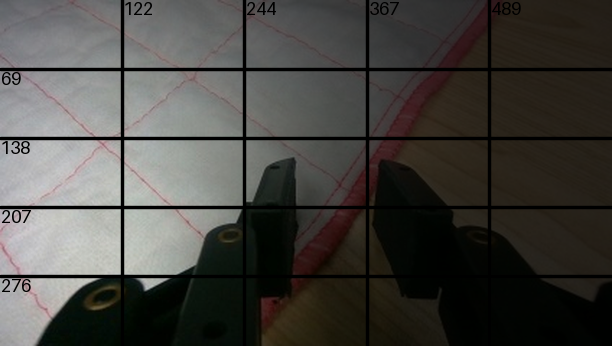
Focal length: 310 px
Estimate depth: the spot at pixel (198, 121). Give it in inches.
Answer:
5.2
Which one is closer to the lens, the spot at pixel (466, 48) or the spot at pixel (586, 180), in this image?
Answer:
spot at pixel (586, 180)
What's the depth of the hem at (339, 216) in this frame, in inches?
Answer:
4.4
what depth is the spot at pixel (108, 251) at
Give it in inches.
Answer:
4.2
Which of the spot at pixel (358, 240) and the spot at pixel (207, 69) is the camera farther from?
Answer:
spot at pixel (207, 69)
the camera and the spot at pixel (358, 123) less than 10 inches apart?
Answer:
yes
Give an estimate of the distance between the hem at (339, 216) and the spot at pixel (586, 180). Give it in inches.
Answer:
3.7
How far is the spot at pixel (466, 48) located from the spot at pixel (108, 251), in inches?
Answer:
6.8
